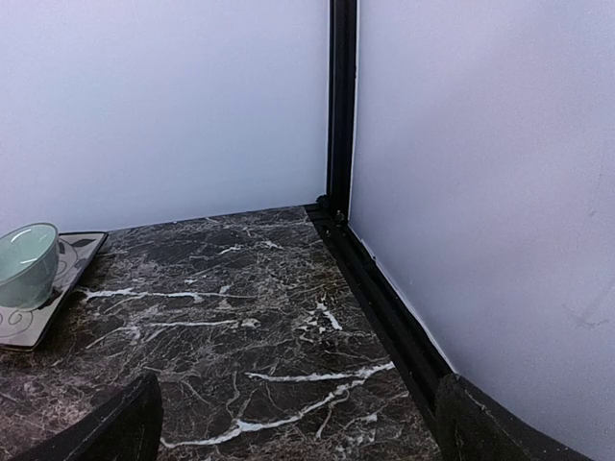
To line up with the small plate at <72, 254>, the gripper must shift left.
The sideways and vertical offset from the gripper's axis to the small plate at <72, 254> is 292 mm to the left and 92 mm down.
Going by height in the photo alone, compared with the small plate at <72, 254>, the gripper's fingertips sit lower.
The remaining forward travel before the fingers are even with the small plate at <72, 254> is 245 mm.
